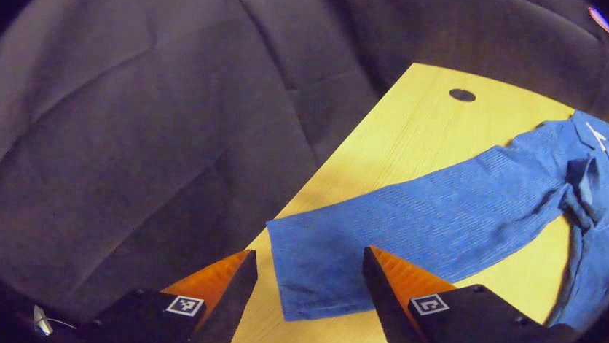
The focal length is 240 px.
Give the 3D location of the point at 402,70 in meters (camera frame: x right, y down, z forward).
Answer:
(0.264, -0.310, 0.535)

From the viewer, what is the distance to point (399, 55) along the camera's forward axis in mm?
500

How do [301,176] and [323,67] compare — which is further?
[301,176]

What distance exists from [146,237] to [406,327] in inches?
24.62

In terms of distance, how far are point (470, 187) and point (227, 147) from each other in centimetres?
52.8

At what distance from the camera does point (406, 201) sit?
0.22 m

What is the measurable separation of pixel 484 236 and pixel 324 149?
0.67 metres

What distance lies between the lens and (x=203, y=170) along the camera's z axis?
1.780 ft

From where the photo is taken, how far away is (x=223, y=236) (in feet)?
2.12

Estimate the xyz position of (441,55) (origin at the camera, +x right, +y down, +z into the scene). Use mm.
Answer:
(331, -317, 424)

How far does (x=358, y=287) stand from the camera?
0.17 m

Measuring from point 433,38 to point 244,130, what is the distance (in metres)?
0.55

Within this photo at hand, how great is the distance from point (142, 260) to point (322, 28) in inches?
34.03

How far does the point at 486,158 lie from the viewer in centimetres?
22.0

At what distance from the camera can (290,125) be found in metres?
0.68

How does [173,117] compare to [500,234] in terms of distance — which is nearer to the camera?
[500,234]

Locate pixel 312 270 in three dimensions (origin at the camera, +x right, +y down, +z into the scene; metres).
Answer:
(0.007, 0.100, 0.191)

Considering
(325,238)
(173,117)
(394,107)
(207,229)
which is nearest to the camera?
(325,238)

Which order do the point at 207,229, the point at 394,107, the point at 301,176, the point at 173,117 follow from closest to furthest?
the point at 394,107 < the point at 173,117 < the point at 207,229 < the point at 301,176

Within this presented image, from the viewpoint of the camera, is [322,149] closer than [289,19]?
No

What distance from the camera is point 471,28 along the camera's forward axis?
30.6 cm

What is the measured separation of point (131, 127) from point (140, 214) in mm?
240

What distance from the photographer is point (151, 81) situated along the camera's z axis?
373 millimetres
